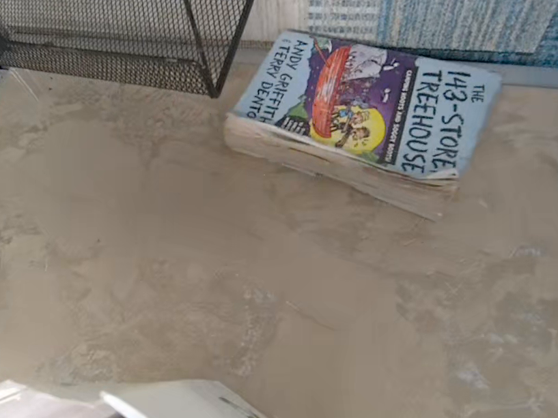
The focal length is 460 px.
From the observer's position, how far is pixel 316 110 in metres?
0.45

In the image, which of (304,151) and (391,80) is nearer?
(304,151)

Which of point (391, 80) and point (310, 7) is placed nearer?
point (391, 80)

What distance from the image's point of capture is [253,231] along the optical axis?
436 mm

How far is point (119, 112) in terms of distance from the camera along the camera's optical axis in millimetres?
515

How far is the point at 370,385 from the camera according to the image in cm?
37.2

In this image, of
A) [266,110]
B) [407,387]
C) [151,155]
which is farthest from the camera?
[151,155]

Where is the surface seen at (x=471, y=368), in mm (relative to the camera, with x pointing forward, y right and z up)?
(375, 133, -112)

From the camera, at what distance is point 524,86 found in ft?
1.60

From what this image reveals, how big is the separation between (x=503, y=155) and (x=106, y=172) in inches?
14.19

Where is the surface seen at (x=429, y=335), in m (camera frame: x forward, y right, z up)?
(0.386, 0.108, -0.093)

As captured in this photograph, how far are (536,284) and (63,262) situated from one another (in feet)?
1.32

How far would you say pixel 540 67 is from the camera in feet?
1.68

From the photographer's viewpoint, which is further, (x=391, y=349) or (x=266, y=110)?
(x=266, y=110)

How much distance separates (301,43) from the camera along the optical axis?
49.7 centimetres

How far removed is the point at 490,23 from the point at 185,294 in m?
0.35

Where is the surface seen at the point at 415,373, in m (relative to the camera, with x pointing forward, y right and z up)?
(0.375, 0.097, -0.118)

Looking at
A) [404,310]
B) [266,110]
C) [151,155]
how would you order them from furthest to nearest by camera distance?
1. [151,155]
2. [266,110]
3. [404,310]

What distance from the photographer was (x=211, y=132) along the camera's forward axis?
48.9 cm

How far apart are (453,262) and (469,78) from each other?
0.497ft

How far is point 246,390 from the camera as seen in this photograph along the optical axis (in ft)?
1.22

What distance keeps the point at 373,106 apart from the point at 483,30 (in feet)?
0.40

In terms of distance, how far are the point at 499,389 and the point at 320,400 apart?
0.12m
